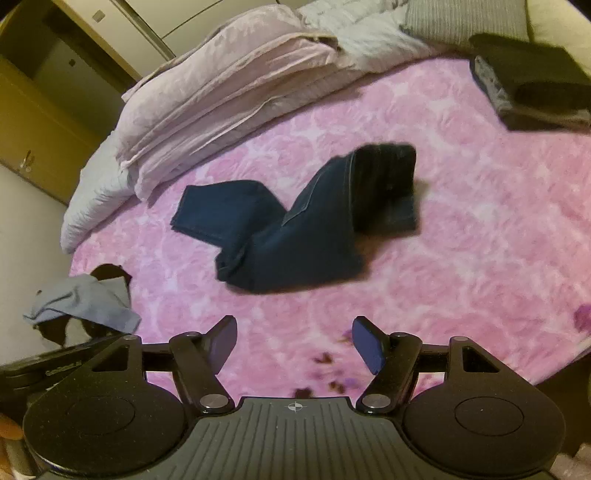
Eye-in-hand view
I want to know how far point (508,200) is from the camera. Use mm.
Point (508,200) has a depth from the camera of 391mm.

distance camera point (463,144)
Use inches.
Point (463,144) appears at a camera distance of 18.1in.

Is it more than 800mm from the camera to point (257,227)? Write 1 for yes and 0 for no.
0

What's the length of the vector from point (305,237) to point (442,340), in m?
In the real scene, point (305,237) and point (442,340) are separated by 0.276m, point to point.

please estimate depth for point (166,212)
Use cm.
Point (166,212) has a depth from the camera of 74.7cm.

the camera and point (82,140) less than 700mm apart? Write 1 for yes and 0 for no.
0

